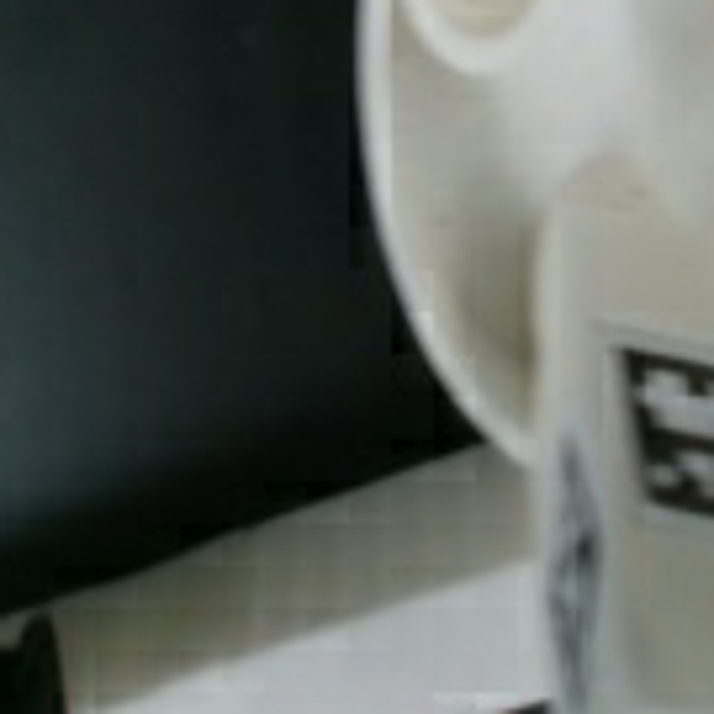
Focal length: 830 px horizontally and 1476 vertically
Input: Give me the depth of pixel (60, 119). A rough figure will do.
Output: approx. 187 millimeters
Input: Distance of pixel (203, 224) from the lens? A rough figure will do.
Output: approx. 193 millimeters
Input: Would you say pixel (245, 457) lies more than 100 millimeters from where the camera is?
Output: yes
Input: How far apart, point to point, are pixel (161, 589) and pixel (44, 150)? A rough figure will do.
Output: approx. 66 millimeters
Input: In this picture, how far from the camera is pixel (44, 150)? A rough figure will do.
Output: approx. 189 millimeters
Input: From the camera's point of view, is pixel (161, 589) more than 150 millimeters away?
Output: yes
